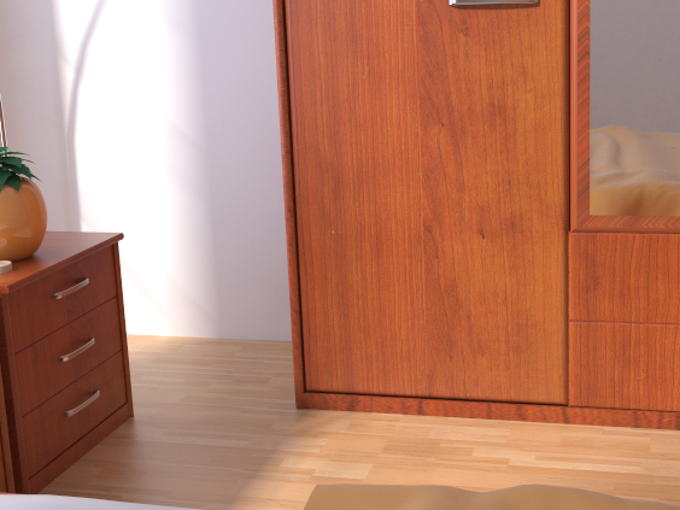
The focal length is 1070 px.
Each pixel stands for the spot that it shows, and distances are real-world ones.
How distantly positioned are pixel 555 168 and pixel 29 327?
1.08 meters

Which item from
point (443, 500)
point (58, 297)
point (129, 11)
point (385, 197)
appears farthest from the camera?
point (129, 11)

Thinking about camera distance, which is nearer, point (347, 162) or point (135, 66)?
point (347, 162)

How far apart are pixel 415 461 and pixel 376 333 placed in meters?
0.33

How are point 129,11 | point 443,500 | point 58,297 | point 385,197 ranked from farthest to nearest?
point 129,11, point 385,197, point 58,297, point 443,500

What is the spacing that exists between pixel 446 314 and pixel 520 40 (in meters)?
0.61

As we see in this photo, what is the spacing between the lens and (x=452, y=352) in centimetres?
234

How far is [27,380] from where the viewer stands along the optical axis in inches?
82.0

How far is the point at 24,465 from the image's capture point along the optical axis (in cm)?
207

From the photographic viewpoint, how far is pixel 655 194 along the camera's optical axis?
2.12m

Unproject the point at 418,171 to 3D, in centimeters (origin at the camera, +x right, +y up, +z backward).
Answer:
(17, 18, -226)

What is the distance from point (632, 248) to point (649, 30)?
1.46ft

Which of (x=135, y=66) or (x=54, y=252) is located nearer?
(x=54, y=252)

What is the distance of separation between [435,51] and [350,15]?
197 millimetres

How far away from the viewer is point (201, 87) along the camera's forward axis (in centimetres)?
285

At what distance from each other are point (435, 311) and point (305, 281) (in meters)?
0.30

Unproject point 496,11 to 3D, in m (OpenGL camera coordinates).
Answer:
(0.32, 0.49, -2.13)

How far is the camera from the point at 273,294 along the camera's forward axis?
294 cm

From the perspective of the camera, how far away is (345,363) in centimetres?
242

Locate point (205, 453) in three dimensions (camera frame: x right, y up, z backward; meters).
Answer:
(-0.28, -0.41, -2.26)

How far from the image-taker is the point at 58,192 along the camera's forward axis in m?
3.05

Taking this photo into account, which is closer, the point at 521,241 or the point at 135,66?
the point at 521,241

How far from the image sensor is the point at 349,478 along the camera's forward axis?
6.92 feet
